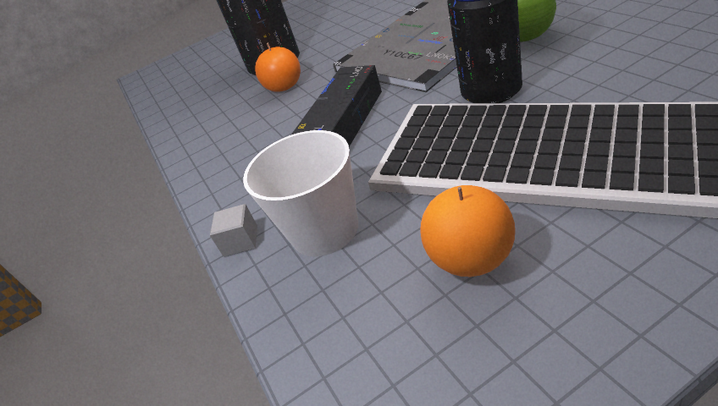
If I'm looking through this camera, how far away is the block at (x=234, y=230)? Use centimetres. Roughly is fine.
44
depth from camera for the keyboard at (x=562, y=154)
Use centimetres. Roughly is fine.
42
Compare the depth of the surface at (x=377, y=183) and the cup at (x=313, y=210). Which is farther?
surface at (x=377, y=183)
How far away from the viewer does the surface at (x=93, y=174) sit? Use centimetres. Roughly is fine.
203
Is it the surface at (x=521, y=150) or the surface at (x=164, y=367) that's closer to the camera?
surface at (x=521, y=150)
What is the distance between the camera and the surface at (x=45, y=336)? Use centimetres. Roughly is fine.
139
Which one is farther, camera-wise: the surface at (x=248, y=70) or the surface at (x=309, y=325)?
surface at (x=248, y=70)
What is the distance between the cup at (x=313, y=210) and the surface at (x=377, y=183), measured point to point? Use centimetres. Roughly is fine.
10
